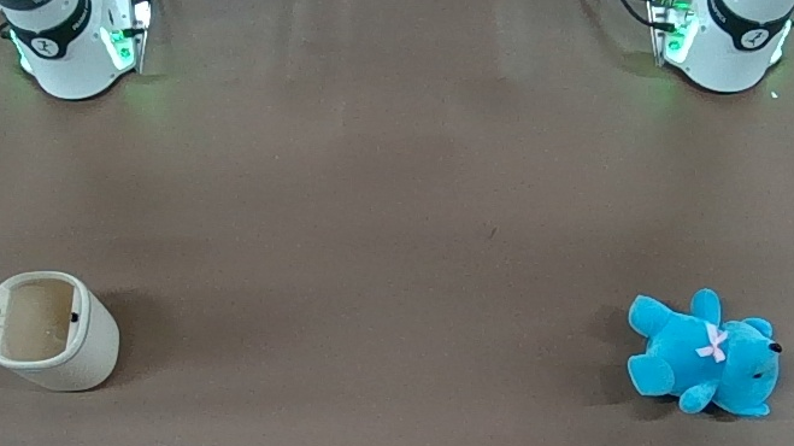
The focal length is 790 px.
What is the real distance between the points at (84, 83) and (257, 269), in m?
0.438
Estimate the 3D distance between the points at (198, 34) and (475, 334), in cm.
70.4
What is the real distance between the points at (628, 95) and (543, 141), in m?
0.164
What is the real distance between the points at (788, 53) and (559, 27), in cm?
36.9
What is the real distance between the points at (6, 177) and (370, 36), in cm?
62.4
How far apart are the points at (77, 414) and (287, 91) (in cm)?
59.8
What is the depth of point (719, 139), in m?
1.244
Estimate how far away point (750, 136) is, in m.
1.240
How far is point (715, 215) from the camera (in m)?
1.204
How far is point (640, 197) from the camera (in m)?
1.209
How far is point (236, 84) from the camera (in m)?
1.301
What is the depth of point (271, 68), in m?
1.309
